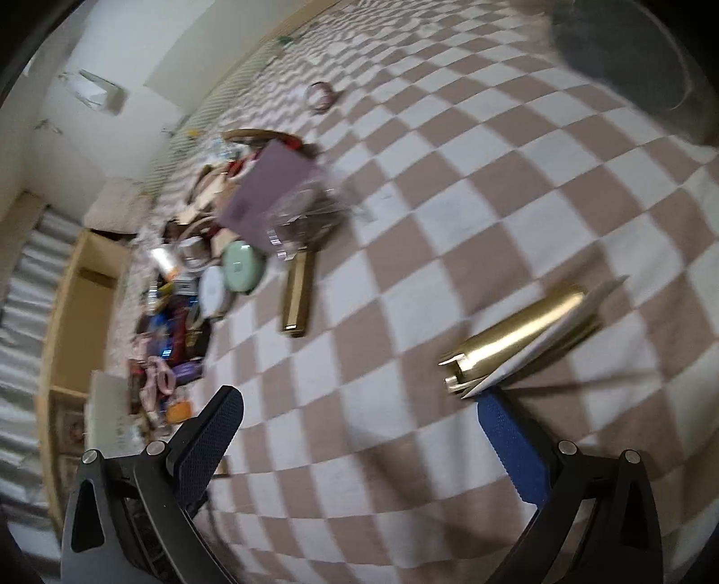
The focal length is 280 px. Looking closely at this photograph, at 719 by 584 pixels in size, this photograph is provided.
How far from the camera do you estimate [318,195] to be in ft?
0.603

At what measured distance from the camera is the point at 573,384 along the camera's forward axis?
8.8 cm

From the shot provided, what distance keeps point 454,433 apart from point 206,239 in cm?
34.1

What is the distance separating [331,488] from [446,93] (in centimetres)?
30.6

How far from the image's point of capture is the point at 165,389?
0.960ft

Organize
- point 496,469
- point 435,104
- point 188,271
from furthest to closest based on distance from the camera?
point 188,271, point 435,104, point 496,469

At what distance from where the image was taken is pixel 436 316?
0.135 metres

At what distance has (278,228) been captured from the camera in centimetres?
18.2

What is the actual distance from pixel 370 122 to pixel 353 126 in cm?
2.5

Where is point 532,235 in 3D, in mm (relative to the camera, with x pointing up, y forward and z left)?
(36, 115, -84)

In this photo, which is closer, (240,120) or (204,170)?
(204,170)

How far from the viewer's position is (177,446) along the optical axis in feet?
0.210

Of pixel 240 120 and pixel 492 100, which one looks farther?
pixel 240 120

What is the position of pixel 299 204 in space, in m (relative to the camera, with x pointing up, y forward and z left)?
(0.075, 0.186, 0.044)

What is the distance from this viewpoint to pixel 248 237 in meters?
0.232

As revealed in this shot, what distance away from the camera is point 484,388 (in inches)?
4.07

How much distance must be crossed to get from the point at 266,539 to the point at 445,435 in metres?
0.180

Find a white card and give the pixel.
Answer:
[545, 335]
